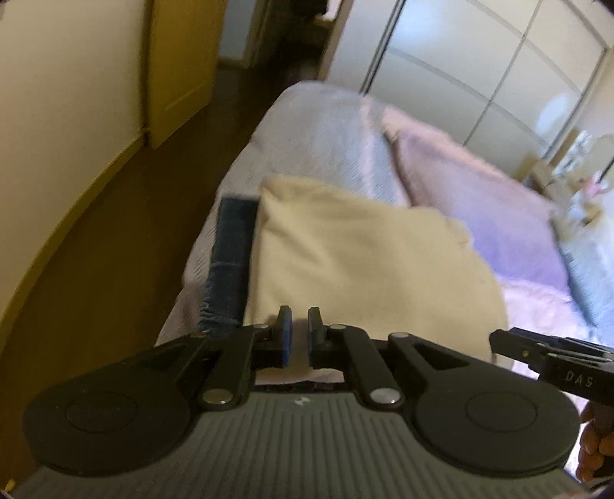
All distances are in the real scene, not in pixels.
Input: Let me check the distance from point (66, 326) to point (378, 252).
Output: 41.3 inches
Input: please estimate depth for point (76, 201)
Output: 34.7 inches
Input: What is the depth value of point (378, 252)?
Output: 7.6 inches
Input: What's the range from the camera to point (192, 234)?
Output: 42.1 inches
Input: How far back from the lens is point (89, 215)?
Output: 37.9 inches
